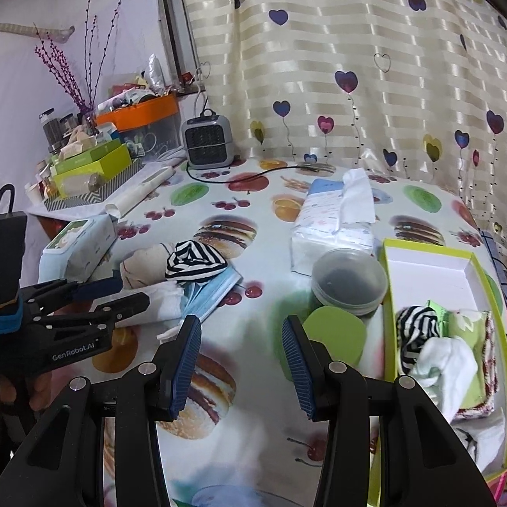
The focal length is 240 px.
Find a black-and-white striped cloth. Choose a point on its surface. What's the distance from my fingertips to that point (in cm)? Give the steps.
Where the fingertips would meet: at (241, 327), depth ~ 12.9 cm
Black-and-white striped cloth: at (194, 261), depth ~ 25.7 cm
Ahead = object depth - fingertip depth = 25.7 - 12.9 = 12.8 cm
Right of the fingertips ~ -5.0 cm
Down from the fingertips ~ -3.7 cm
Straight-line distance = sqrt(ahead**2 + right**2 + down**2) = sqrt(12.8**2 + (-5.0)**2 + (-3.7)**2) = 14.2 cm
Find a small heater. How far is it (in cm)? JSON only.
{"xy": [207, 136], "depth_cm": 50.7}
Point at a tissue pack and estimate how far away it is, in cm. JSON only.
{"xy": [73, 256], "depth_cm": 28.7}
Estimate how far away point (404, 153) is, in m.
0.485
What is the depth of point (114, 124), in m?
0.635
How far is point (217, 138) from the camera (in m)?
0.508
